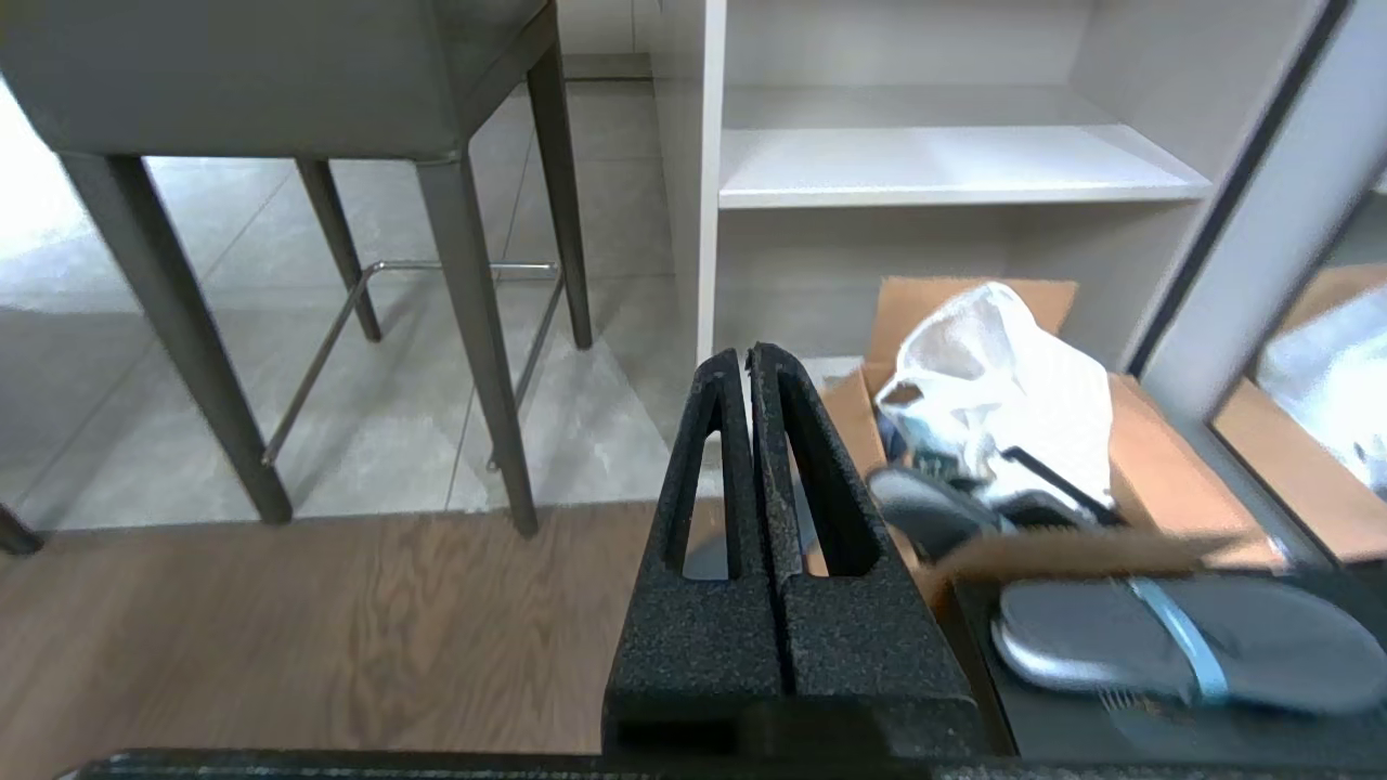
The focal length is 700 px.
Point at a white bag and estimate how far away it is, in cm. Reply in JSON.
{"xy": [994, 388], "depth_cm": 78.4}
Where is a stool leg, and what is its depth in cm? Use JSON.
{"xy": [113, 182], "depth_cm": 63.5}
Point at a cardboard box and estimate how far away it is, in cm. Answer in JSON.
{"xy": [1177, 502], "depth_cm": 73.2}
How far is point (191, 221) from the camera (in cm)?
158.6
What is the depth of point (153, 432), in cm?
107.8
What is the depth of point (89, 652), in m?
0.808
